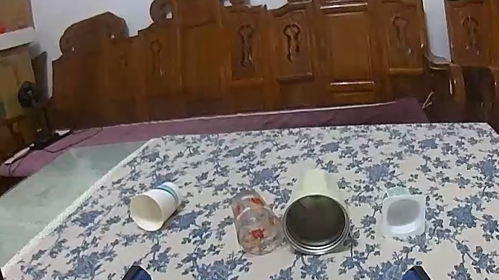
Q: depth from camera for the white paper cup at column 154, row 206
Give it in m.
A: 0.586 m
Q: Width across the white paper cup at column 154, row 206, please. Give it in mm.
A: 65 mm
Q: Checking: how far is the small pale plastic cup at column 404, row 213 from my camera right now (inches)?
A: 19.2 in
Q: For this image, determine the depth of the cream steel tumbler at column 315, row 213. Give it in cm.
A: 49.7 cm
